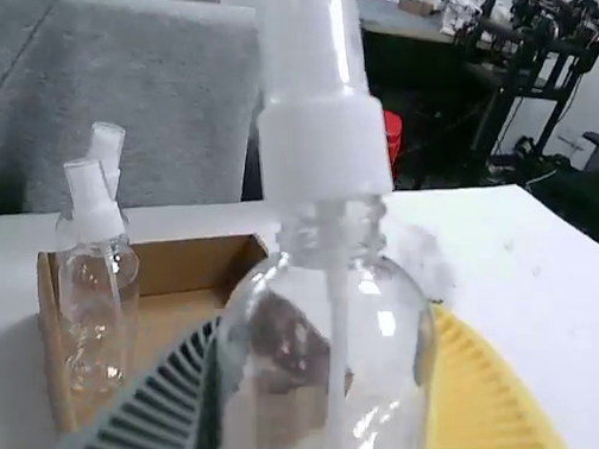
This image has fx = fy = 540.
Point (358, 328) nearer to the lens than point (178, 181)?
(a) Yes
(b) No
(a)

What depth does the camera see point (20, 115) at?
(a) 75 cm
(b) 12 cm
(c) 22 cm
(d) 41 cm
(d)

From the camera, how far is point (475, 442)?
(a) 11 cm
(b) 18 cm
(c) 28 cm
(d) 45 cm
(a)

